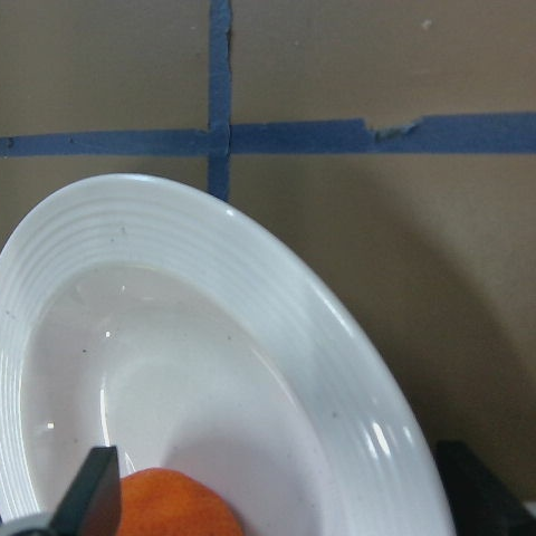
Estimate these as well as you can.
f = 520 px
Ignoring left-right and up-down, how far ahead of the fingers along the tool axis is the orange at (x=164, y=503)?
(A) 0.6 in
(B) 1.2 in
(A) 0.6 in

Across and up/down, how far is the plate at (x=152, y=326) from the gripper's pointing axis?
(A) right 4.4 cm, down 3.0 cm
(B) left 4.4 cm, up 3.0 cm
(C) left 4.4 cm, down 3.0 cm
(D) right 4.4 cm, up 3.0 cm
(B) left 4.4 cm, up 3.0 cm

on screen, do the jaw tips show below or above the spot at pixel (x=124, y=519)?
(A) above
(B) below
(A) above

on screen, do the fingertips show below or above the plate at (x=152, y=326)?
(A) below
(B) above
(A) below

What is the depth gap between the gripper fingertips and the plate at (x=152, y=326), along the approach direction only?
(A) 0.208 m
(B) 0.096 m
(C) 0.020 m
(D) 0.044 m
(D) 0.044 m

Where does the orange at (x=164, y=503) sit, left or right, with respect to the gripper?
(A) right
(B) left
(B) left

